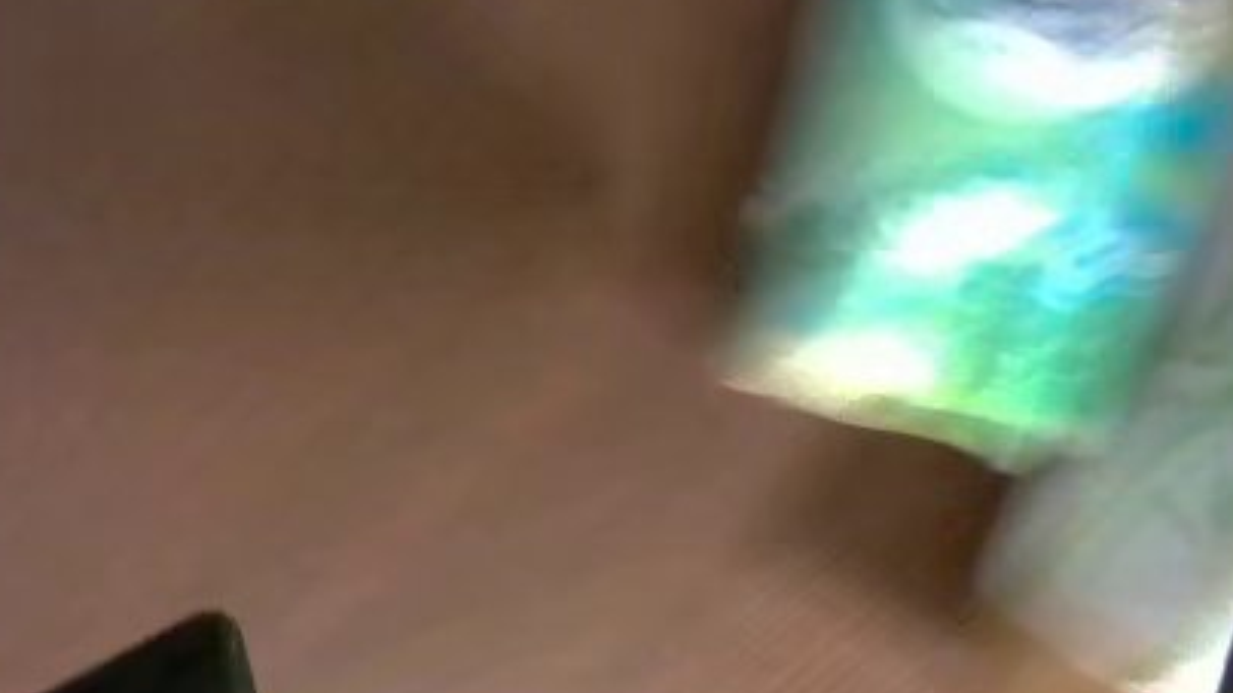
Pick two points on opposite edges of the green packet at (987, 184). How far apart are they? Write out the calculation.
True size ≈ 6.9 cm
Endpoints: (785, 124), (1191, 246)
Size in pixels = √((1191 - 785)² + (246 - 124)²) = 424 px
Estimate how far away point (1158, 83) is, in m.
0.143
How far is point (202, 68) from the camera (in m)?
0.172
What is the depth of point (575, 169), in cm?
17.7
